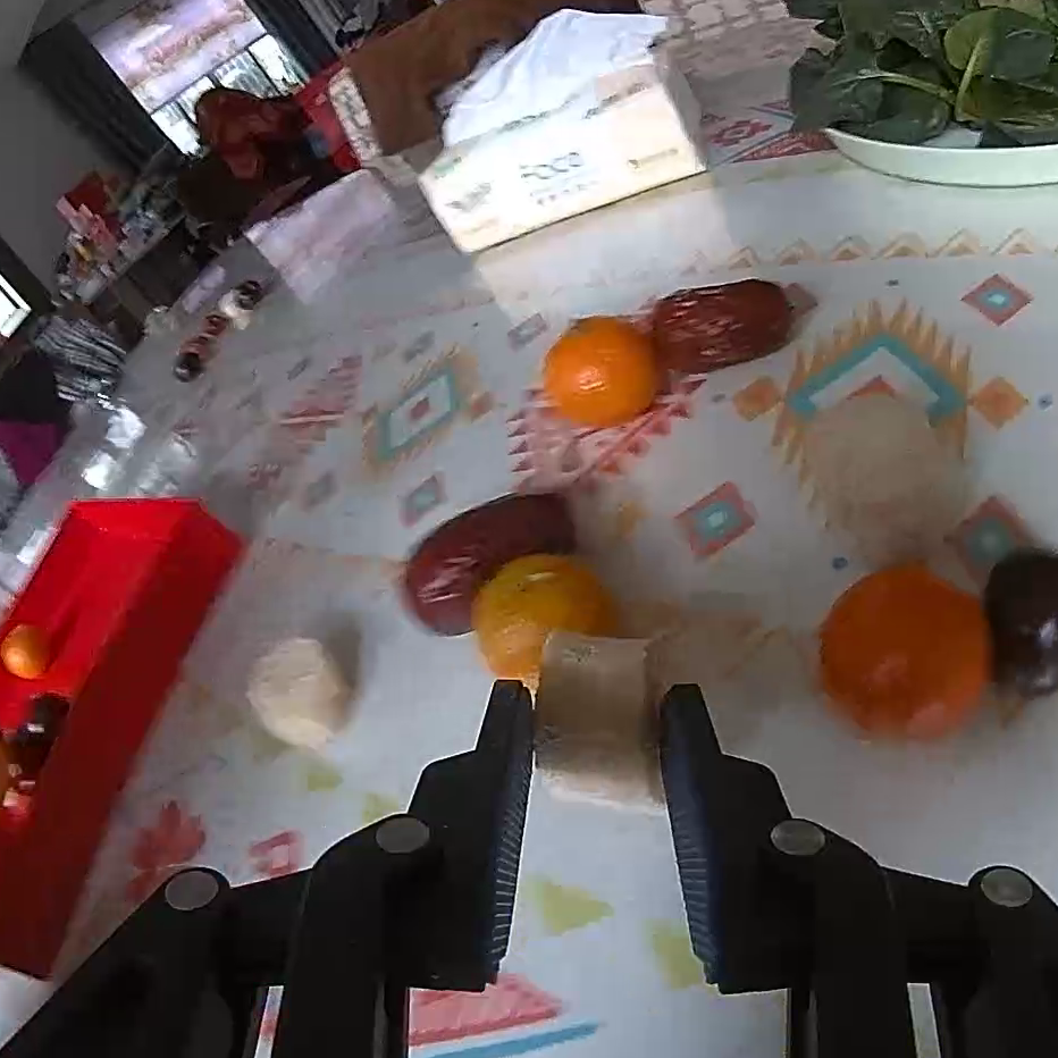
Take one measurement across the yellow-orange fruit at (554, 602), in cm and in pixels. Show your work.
Physical span ≈ 3.2 cm
Edges: (478, 651), (596, 576)
Apparent span = √((596 - 478)² + (651 - 576)²) = 140 px
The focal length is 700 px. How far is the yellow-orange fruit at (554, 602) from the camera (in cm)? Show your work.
Depth = focal length · physical span / apparent span = 700 · 3.2 / 140 = 16.0 cm
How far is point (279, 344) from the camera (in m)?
0.451
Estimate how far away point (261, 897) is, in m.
0.071
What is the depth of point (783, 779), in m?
0.132
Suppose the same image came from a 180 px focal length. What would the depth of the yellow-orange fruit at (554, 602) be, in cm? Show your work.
Depth = focal length · physical span / apparent span = 180 · 3.2 / 140 = 4.1 cm
